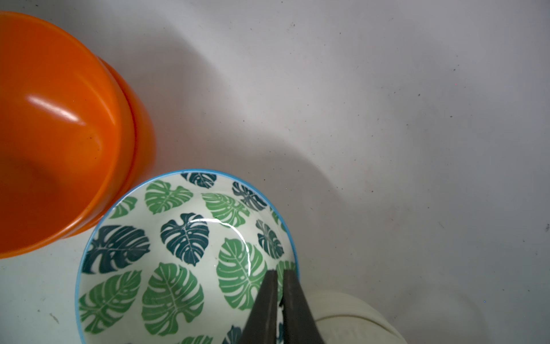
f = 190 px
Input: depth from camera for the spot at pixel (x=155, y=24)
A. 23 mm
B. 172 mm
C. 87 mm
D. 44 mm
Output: B
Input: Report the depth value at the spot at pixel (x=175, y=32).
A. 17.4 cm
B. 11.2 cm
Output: A
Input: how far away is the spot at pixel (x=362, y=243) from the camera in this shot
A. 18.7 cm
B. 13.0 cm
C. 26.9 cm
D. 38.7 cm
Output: A
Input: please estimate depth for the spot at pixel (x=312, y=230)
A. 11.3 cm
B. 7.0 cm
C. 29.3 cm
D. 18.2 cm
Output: D
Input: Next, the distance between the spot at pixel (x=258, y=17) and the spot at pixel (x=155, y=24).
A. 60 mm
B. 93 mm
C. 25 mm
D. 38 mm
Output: B
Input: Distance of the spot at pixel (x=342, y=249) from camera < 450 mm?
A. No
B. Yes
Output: B
